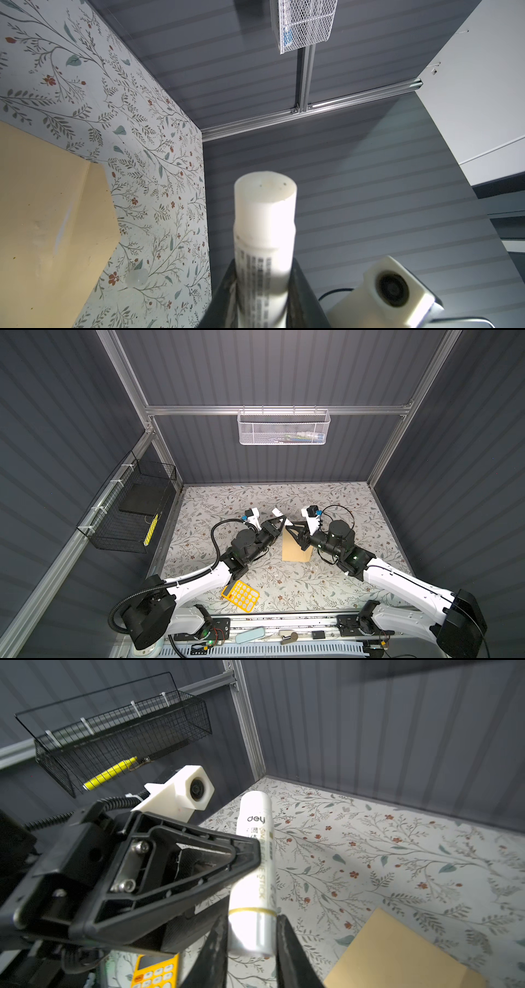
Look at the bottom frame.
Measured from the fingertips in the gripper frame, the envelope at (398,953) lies 22 cm right, 20 cm down and 10 cm forward.
